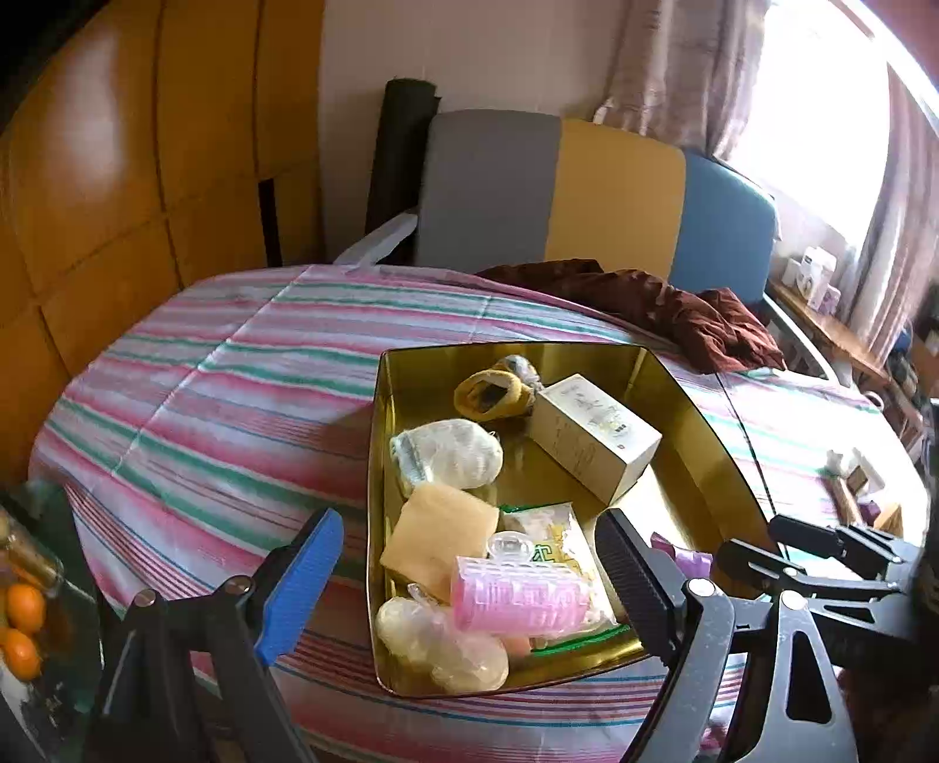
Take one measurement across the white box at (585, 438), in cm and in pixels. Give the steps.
Actual size: about 7.0 cm
Opposite edges: (561, 465), (619, 402)
Size in pixels = sqrt((619 - 561)^2 + (465 - 402)^2) = 86 px
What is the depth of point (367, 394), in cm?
34.9
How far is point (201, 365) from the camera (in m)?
0.369
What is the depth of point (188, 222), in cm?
59.9
